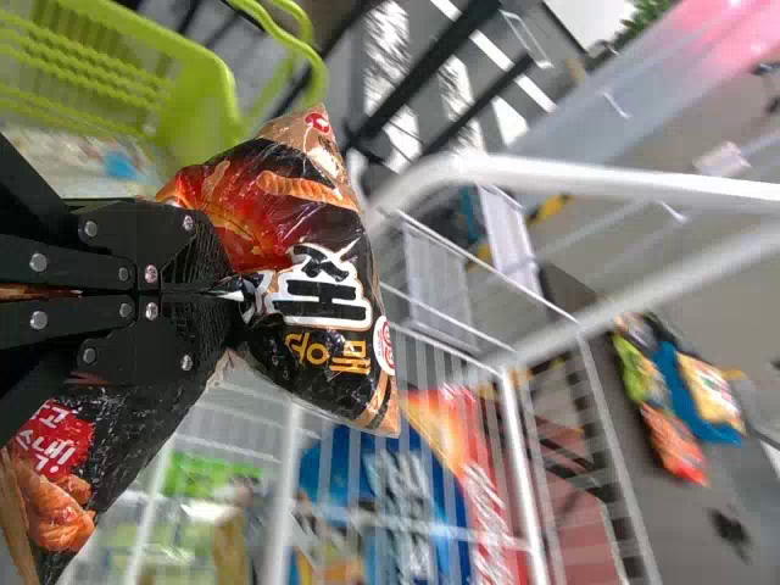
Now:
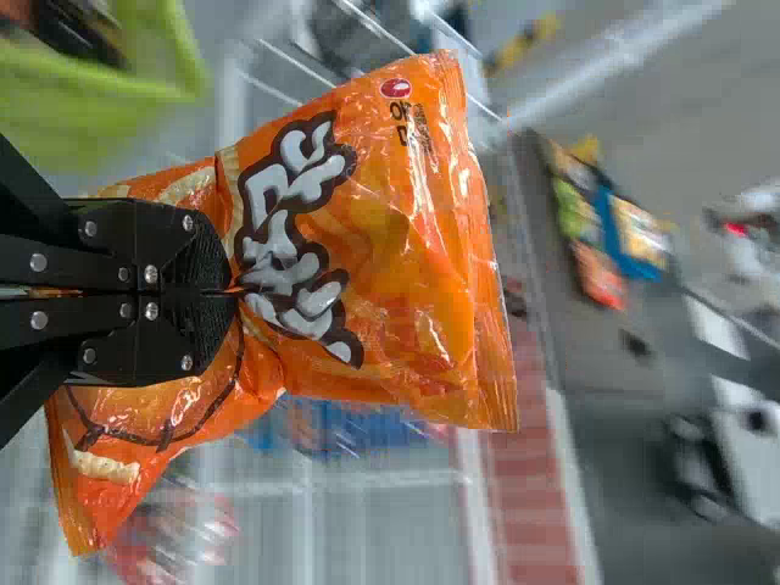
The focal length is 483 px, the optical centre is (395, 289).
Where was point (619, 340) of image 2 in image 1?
[709, 524]
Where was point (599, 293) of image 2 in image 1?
[676, 464]
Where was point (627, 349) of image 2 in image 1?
[720, 535]
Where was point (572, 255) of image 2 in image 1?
[643, 422]
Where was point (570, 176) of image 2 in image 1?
[629, 332]
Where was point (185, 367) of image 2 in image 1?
on the gripper
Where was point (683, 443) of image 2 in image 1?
out of view
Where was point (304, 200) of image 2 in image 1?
moved
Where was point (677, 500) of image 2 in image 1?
out of view
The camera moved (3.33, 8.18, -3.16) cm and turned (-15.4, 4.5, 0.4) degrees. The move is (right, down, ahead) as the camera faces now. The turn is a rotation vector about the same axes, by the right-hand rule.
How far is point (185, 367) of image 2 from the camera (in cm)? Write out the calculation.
In image 1: it moves with the camera, so can't triangulate
Depth ~ 14.5 cm
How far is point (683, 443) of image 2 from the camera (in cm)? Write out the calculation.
In image 1: out of view, so can't triangulate
Depth ~ 346.2 cm
